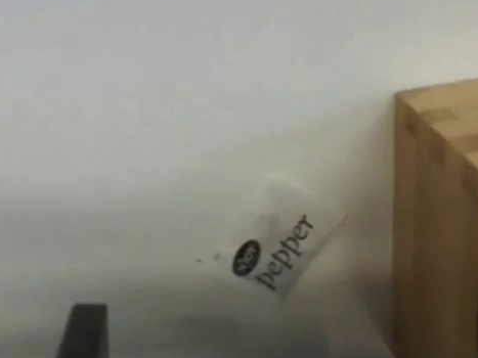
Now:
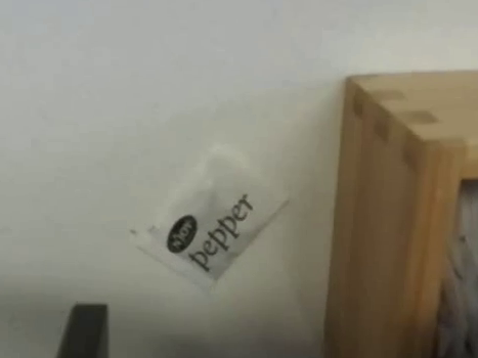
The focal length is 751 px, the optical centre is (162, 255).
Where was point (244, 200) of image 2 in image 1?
[303, 221]
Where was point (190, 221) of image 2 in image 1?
[254, 245]
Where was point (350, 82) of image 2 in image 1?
[399, 99]
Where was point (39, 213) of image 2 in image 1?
[108, 253]
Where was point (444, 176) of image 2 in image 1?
out of view
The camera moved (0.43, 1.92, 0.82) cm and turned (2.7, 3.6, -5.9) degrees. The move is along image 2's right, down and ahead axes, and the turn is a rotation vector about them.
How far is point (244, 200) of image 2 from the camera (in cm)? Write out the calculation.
In image 1: (303, 221)
Lens distortion: small
Without the rotation = (303, 221) rotated by (-2.7, -3.6, 5.9) degrees = (256, 269)
Parallax in y = 269 - 200 = 69 px
Pixels from centre = 269 - 255 = 14 px
Depth = (focal length · move down - pixels from centre · move ahead) / parallax = (751 · 1.92 - 14 · 0.82) / 69 = (1441.92 - 11.48) / 69 = 1430.44 / 69 = 20.7 cm
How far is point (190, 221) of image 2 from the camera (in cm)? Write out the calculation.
In image 1: (254, 245)
Lens distortion: small
Without the rotation = (254, 245) rotated by (-2.7, -3.6, 5.9) degrees = (205, 287)
Parallax in y = 287 - 221 = 66 px
Pixels from centre = 287 - 255 = 32 px
Depth = (focal length · move down - pixels from centre · move ahead) / parallax = (751 · 1.92 - 32 · 0.82) / 66 = (1441.92 - 26.24) / 66 = 1415.68 / 66 = 21.4 cm
